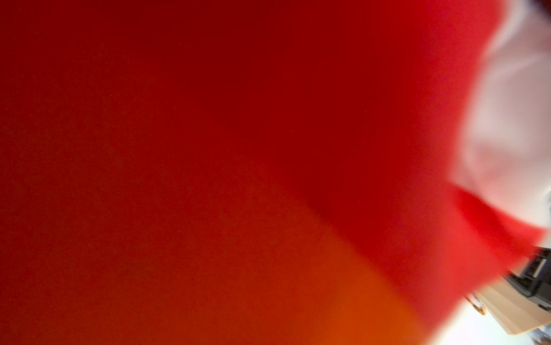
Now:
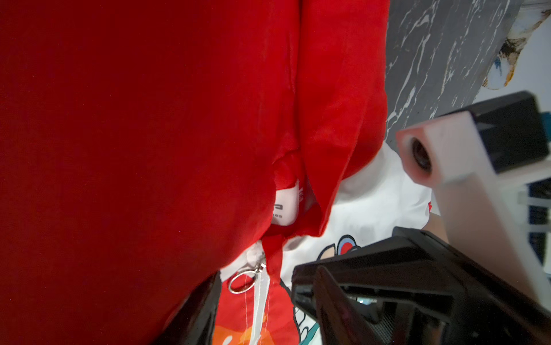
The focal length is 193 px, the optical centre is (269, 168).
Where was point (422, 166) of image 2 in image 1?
moved
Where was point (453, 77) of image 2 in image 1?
out of view
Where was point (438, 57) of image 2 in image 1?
out of view
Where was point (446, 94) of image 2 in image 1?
out of view
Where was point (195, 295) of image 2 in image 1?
moved
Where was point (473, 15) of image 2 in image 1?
out of view
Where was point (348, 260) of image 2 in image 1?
moved
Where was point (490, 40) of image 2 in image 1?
out of view
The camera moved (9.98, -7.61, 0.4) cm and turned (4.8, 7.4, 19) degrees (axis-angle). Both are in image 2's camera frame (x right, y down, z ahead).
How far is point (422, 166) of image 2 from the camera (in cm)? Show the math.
In image 1: it moved, so can't triangulate
Depth ≈ 9.2 cm
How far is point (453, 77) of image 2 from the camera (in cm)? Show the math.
In image 1: out of view, so can't triangulate
Depth ≈ 26.1 cm
